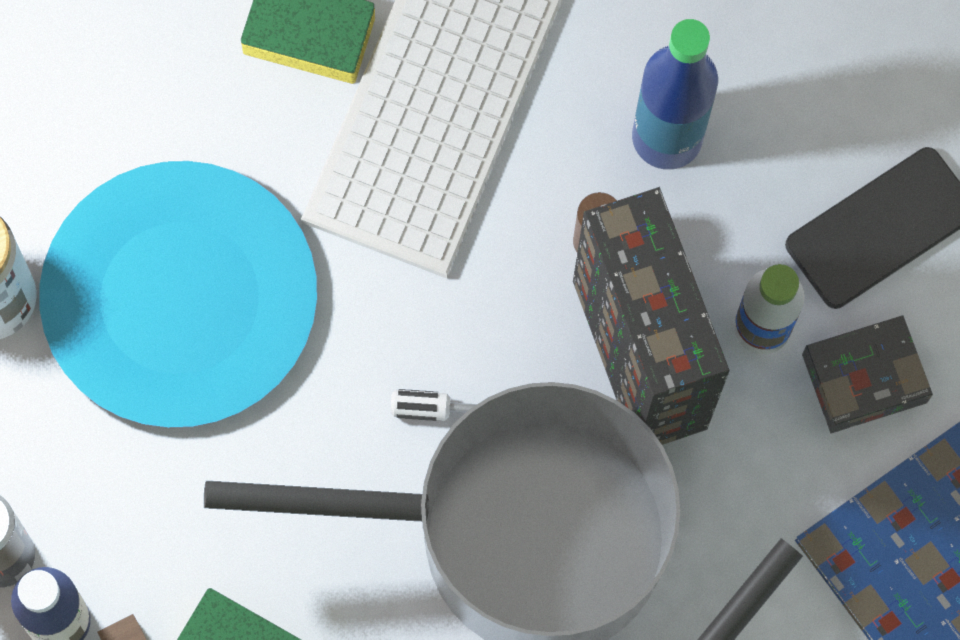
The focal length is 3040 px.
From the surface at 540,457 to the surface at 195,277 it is 1.1 ft.
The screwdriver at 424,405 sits 8.1 ft from the camera.
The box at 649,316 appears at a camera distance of 7.6 ft.
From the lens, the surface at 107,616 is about 8.0 ft away.
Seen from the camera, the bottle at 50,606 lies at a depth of 7.5 ft.
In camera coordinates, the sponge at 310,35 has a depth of 8.3 ft.
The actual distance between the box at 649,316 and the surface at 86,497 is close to 1.6 ft.
